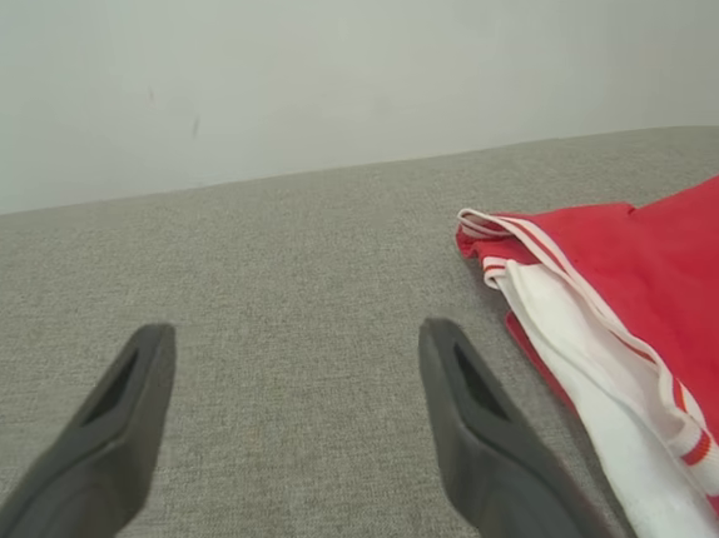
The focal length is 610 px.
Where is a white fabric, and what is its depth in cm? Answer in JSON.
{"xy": [604, 378], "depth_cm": 20.0}
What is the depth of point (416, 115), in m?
0.593
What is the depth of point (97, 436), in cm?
8.2
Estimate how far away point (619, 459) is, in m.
0.183
